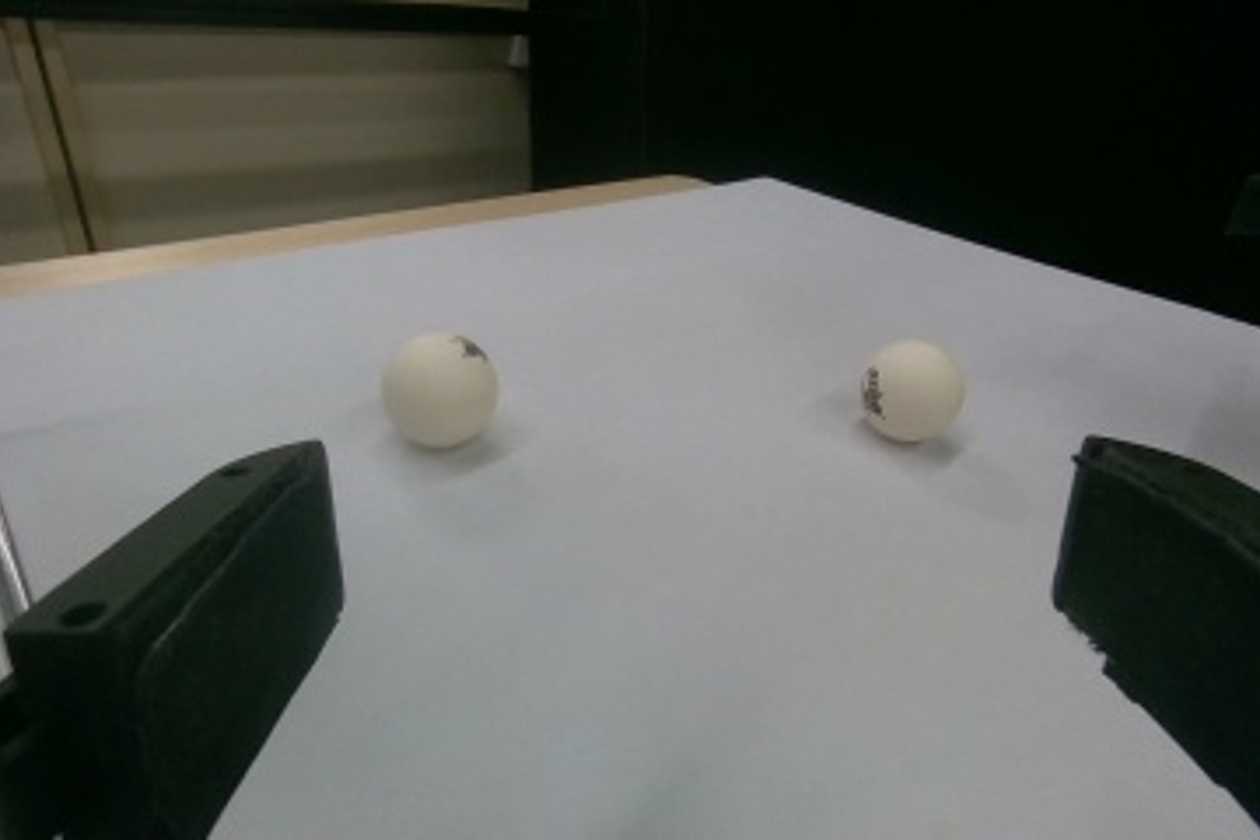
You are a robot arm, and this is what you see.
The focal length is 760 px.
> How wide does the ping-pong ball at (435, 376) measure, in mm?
37
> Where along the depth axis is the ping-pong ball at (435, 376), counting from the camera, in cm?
24.9
